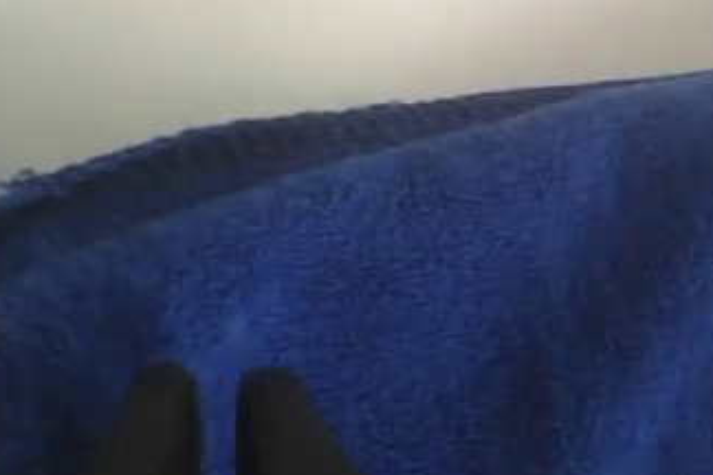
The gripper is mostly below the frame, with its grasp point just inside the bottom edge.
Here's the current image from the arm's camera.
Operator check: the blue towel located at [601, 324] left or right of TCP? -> right
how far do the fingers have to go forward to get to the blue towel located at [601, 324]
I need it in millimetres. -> ~55mm
